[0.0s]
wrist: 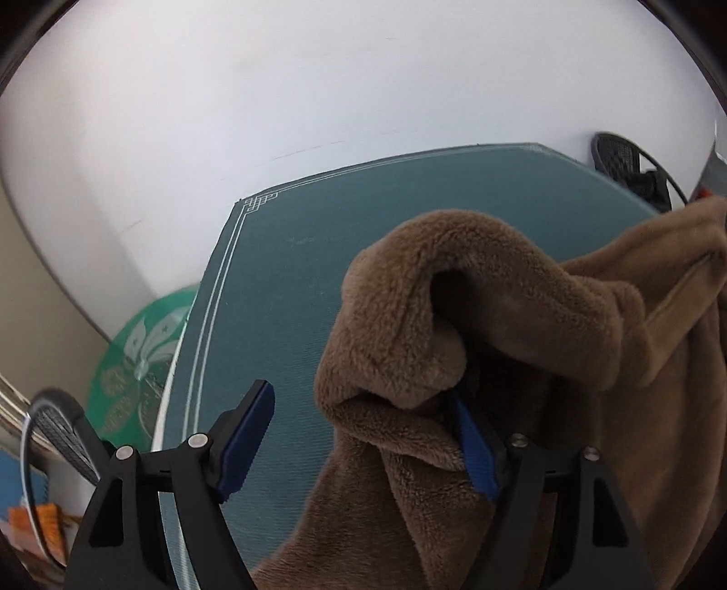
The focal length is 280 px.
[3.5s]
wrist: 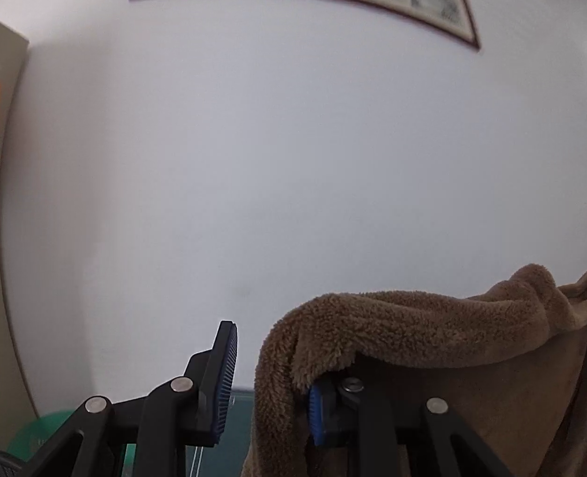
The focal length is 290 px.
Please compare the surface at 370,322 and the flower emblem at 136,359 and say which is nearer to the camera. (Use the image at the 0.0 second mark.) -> the surface at 370,322
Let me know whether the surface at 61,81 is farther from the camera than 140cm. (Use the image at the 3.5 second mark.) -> no
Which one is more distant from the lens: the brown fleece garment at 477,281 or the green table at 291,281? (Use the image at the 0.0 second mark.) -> the green table
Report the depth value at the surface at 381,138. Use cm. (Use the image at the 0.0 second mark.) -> approx. 52.4cm
